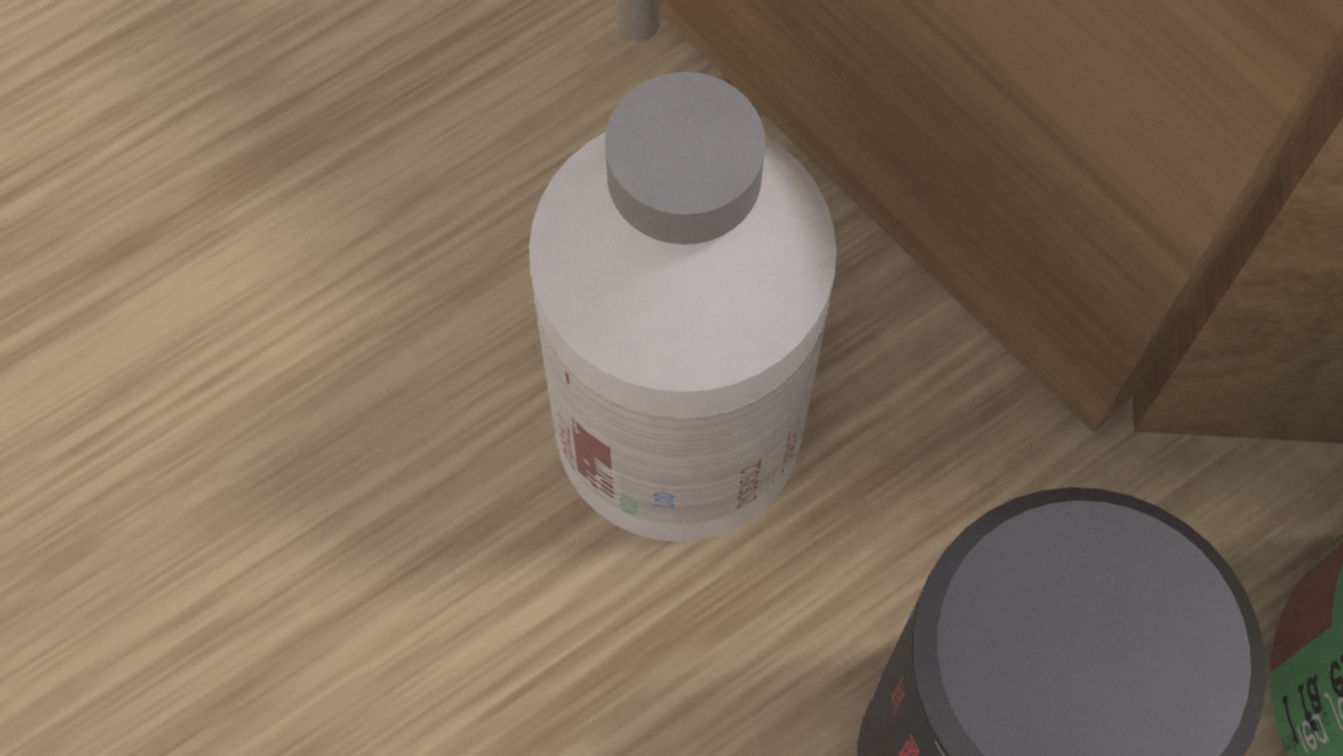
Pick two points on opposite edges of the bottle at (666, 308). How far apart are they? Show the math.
Actual size ≈ 6.1 cm
Opposite edges: (538, 326), (830, 287)
Apparent size = √((830 - 538)² + (326 - 287)²) = 295 px
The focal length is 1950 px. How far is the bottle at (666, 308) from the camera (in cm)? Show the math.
Distance = focal length × actual size / apparent size = 1950 × 6.1 / 295 = 40.3 cm
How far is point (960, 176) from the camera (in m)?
0.466
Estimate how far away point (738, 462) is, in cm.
44.6
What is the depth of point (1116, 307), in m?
0.447
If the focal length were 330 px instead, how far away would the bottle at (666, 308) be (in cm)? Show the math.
Distance = focal length × actual size / apparent size = 330 × 6.1 / 295 = 6.8 cm
